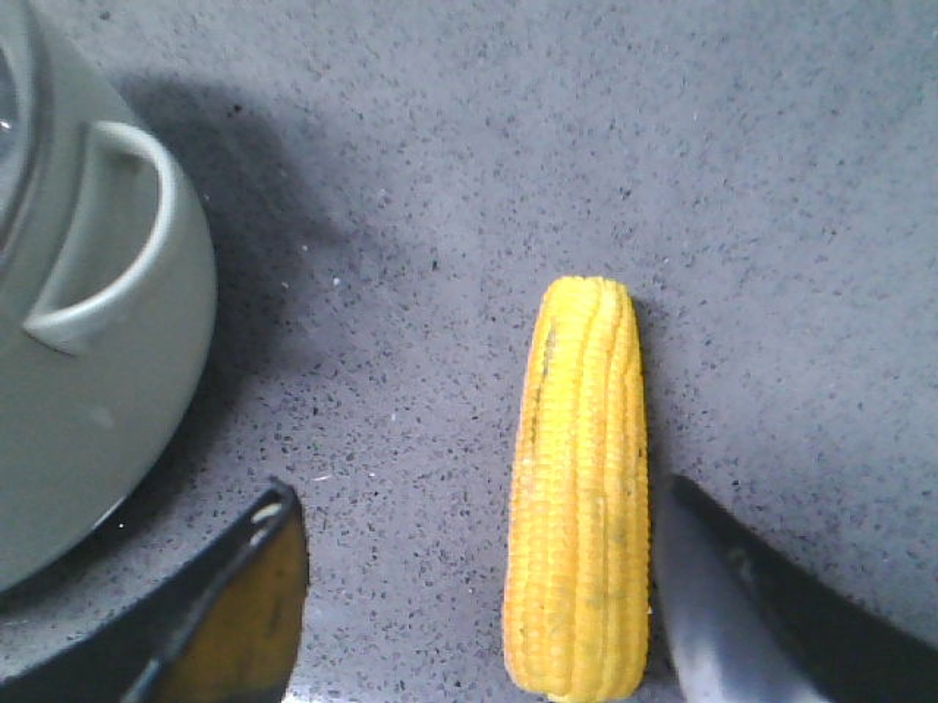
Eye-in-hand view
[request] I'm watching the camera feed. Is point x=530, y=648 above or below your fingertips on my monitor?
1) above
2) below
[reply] 2
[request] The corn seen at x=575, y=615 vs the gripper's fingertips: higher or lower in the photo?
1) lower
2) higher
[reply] 1
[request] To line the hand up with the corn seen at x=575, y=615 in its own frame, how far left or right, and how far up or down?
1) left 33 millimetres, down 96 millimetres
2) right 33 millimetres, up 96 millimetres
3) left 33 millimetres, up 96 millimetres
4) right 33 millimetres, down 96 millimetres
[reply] 4
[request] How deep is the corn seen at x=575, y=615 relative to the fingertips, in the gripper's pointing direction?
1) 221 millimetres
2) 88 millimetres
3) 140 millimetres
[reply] 2
